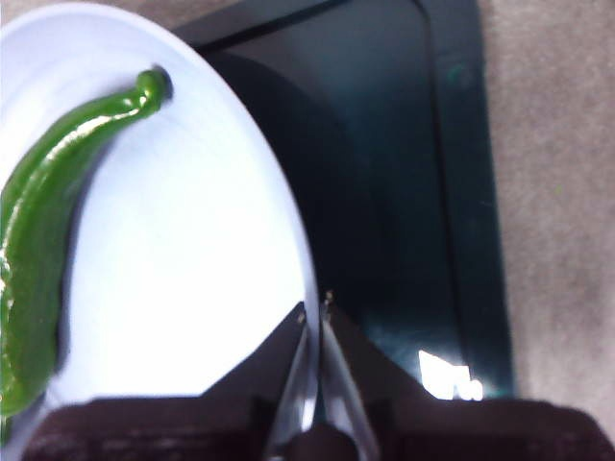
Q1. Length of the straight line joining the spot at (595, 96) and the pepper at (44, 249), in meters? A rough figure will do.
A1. 0.20 m.

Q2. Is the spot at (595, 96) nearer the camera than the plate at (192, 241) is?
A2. Yes.

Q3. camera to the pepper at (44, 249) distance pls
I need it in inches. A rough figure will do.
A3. 7 in.

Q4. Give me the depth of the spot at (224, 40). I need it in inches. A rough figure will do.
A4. 6 in.

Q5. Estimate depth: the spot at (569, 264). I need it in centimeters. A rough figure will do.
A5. 12 cm.

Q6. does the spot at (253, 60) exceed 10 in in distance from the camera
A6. No.

